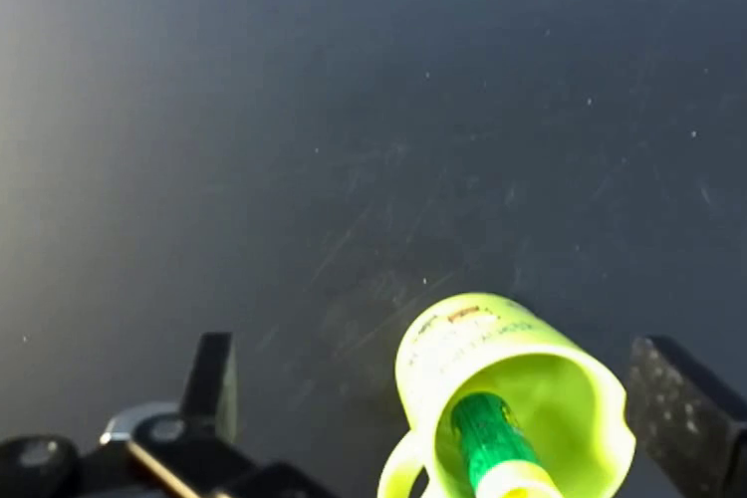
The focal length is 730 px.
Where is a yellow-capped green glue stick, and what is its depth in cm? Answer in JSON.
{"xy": [518, 496], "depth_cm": 28.2}
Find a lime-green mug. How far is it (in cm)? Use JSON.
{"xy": [478, 344], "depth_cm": 30.7}
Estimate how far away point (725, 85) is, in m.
0.363
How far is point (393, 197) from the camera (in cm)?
37.1
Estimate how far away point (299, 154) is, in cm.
36.7
